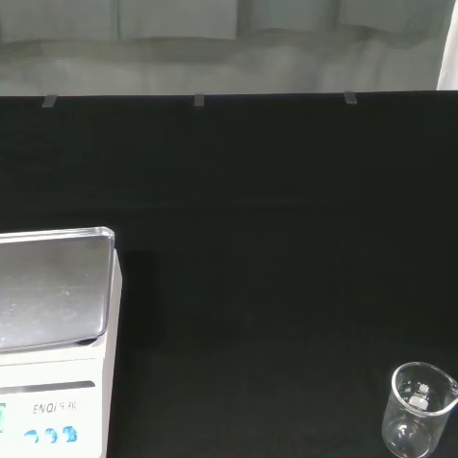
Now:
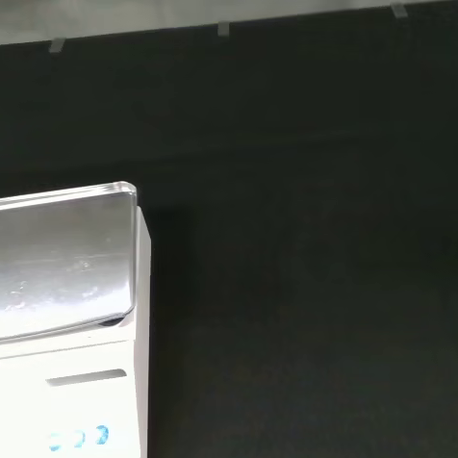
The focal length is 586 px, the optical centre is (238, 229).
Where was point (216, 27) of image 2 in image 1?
[193, 98]
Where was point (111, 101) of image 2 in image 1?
[96, 155]
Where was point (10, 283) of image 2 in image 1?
[1, 305]
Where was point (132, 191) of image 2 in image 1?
[110, 236]
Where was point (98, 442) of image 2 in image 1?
[67, 440]
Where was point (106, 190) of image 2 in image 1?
[88, 233]
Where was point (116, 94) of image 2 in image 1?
[101, 150]
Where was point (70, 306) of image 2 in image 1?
[52, 327]
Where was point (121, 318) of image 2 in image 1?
[94, 339]
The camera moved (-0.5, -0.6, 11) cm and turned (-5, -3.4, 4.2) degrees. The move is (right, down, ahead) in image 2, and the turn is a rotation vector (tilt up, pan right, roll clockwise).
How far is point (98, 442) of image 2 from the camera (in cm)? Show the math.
In image 1: (67, 440)
Lens distortion: small
Without the rotation = (67, 440) rotated by (5, 3.4, -4.2) degrees = (122, 391)
Disparity in y = 391 - 442 = -51 px
Pixels from centre = 391 - 229 = 162 px
Depth = (focal length * move down - pixels from centre * move ahead) / disparity = (586 * (-0.6) - 162 * 11) / (-51) = (-351.6 - 1782) / (-51) = -2133.6 / (-51) = 41.8 cm
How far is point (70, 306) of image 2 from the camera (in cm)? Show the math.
In image 1: (52, 327)
Lens distortion: small
Without the rotation = (52, 327) rotated by (5, 3.4, -4.2) degrees = (97, 286)
Disparity in x = 97 - 70 = 27 px
Pixels from centre = 97 - 238 = -141 px
Depth = (focal length * move right - pixels from centre * move ahead) / disparity = (586 * (-0.5) - (-141) * 11) / 27 = (-293 - (-1551)) / 27 = 1258 / 27 = 46.6 cm
